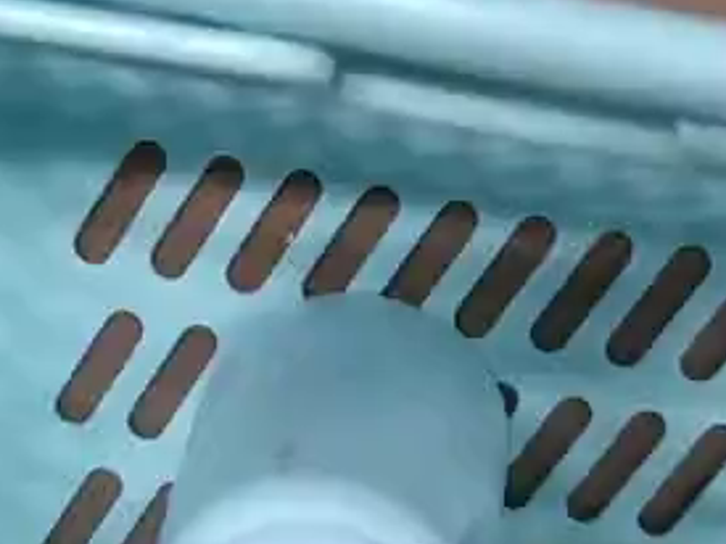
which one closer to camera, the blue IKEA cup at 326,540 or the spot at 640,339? blue IKEA cup at 326,540
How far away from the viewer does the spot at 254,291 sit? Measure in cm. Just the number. 24.4
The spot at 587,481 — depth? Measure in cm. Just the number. 24.9
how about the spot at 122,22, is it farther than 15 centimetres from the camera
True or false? false
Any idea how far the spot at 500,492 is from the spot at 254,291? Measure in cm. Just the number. 7.4
